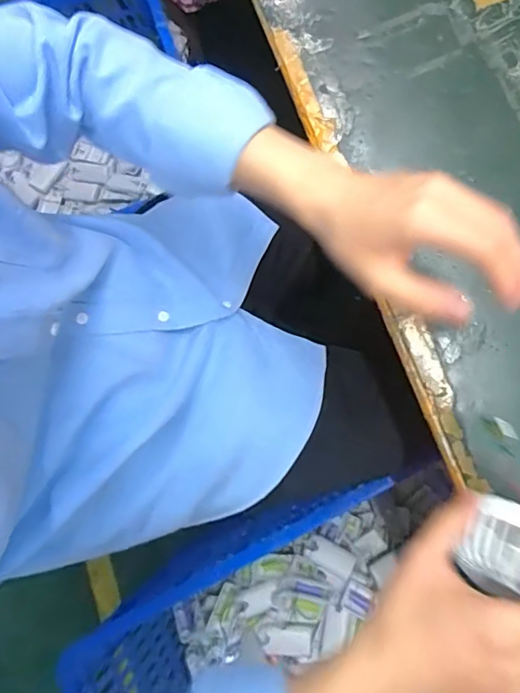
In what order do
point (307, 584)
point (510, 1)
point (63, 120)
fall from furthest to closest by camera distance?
point (307, 584) → point (510, 1) → point (63, 120)

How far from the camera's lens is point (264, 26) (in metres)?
0.476

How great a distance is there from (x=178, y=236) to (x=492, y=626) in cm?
46.3

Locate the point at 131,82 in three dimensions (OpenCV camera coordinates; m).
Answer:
(-0.088, -0.184, 0.345)

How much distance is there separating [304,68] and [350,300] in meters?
0.298

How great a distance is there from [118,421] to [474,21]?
1.669ft

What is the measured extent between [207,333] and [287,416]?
4.74 inches

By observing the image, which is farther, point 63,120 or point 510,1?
point 510,1

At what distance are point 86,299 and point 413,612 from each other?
1.159ft

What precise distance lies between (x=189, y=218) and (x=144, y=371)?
0.189m

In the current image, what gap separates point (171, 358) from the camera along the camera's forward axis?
0.529 meters

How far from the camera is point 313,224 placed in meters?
0.323

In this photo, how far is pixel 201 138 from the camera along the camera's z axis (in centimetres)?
34.6

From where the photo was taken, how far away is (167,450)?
0.518m

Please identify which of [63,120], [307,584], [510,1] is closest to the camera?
[63,120]

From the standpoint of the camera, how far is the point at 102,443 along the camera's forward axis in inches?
19.34

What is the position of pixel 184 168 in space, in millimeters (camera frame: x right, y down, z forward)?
(-53, -130, 364)

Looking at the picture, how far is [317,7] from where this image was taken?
1.540ft

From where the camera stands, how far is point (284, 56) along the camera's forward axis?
0.472 metres

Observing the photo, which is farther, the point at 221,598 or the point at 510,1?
the point at 221,598

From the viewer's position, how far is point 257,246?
61.2 cm

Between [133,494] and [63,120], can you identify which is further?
[133,494]

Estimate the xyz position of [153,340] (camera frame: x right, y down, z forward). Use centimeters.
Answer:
(-9.7, -1.3, 52.2)
